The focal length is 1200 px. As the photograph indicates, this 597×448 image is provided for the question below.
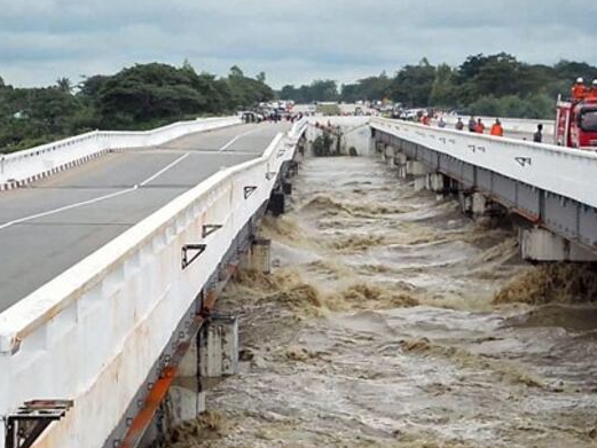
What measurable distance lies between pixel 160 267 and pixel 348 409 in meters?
6.54

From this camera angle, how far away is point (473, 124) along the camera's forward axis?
203ft

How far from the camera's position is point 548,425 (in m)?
15.5

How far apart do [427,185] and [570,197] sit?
3155cm

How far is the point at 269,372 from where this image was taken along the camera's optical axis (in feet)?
60.1

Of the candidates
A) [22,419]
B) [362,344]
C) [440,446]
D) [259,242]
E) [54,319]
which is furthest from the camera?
[259,242]

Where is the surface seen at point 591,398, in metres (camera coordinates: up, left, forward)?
(-2.45, -4.12, 17.01)

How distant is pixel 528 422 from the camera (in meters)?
15.6

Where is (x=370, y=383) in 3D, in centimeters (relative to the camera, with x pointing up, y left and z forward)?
(-238, -108, 1795)

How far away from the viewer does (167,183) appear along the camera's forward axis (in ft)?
117

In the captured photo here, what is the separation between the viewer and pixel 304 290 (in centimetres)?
2537

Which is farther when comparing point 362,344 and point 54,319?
point 362,344

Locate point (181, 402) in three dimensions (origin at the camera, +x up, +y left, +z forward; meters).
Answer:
(-2.07, 1.35, 13.87)

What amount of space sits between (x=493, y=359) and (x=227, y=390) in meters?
5.22

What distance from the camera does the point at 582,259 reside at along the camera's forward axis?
2399 centimetres

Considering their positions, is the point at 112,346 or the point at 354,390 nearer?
the point at 112,346

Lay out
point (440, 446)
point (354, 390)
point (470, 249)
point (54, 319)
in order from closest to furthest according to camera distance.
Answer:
1. point (54, 319)
2. point (440, 446)
3. point (354, 390)
4. point (470, 249)

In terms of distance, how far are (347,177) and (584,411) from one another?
182 ft

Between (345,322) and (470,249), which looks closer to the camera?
(345,322)

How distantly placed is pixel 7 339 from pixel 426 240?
103ft

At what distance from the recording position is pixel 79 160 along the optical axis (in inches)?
1892

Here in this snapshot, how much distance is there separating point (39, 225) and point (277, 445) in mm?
9095

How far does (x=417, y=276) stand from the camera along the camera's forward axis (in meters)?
29.6
